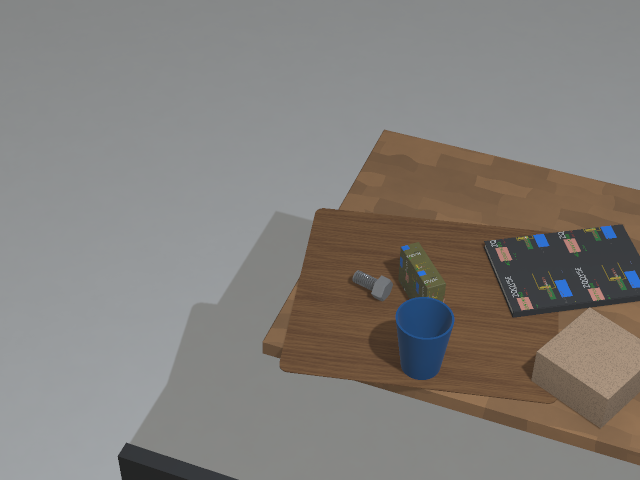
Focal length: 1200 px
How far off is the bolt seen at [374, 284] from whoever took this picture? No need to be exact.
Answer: The depth is 174 centimetres.
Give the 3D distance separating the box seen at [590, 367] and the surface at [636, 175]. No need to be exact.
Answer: 162 centimetres
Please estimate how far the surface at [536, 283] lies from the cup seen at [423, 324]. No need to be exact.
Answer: Straight line: 22 centimetres.
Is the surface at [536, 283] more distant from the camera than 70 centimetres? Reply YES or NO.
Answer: YES
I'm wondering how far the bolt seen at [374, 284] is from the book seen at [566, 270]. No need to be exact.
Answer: Best guess: 29 centimetres.
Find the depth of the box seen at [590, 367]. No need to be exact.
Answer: The camera is 158 centimetres from the box seen at [590, 367].
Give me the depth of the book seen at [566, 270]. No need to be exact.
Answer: Around 179 centimetres.
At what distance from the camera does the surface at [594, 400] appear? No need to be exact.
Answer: Around 157 centimetres.
